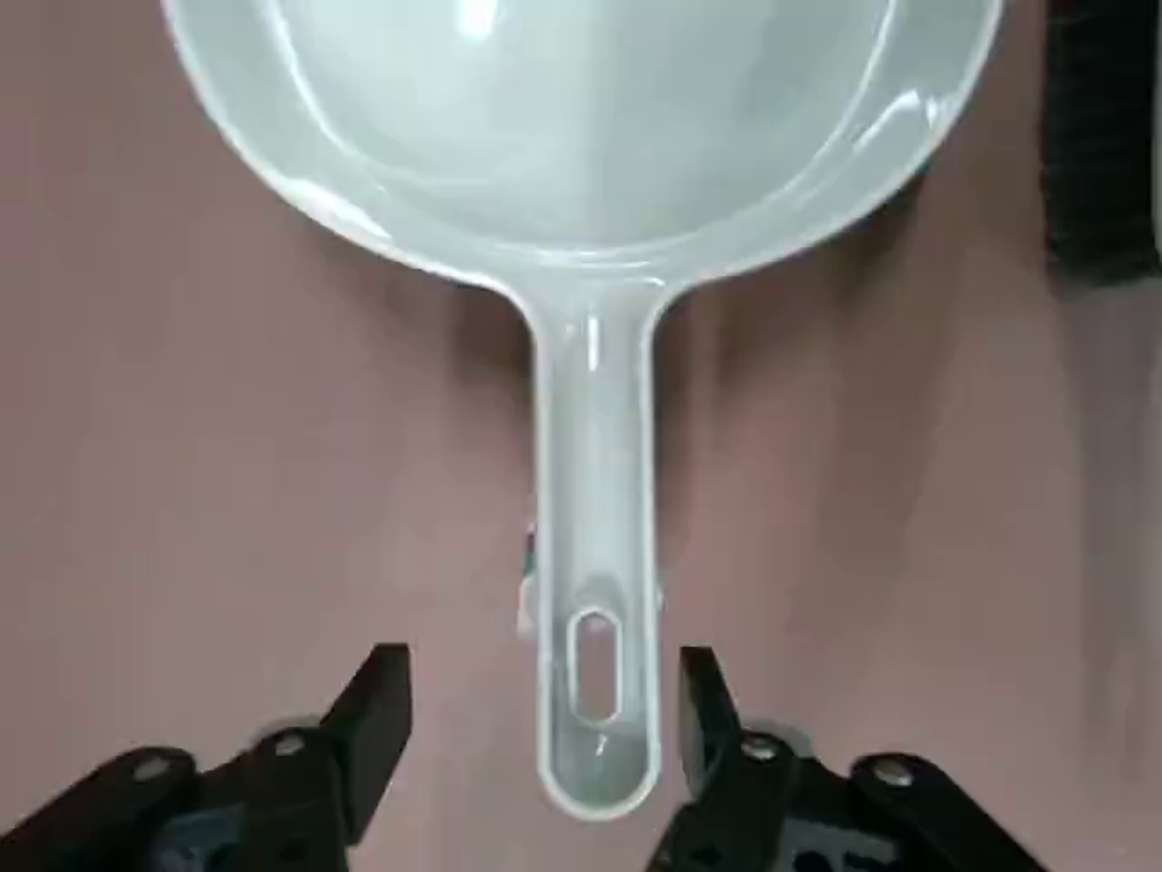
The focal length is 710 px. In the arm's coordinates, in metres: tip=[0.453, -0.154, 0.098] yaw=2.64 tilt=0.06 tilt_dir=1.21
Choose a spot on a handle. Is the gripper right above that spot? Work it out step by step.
Handle: at (594, 545)
Going straight down, the gripper lands at: (547, 666)
Offset right in the image ~ 0.011 m
Offset up in the image ~ 0.025 m
Image right, in the arm's axes = (cos(yaw), sin(yaw)) = (cos(2.64), sin(2.64)) = (-0.877, 0.481)
Image up, in the arm's axes = (-sin(yaw), cos(yaw)) = (-0.481, -0.877)
Move = offset right * image right + offset up * image up = 0.011 * (-0.877, 0.481) + 0.025 * (-0.481, -0.877) = (-0.022, -0.017) m
Goal = tip + move = (0.453, -0.154) + (-0.022, -0.017) = (0.431, -0.171) m
Distance to move = sqrt((-0.022)**2 + (-0.017)**2) = 0.028 m
Lined up (within 0.02 m)? 0.028 >= 0.02, so no
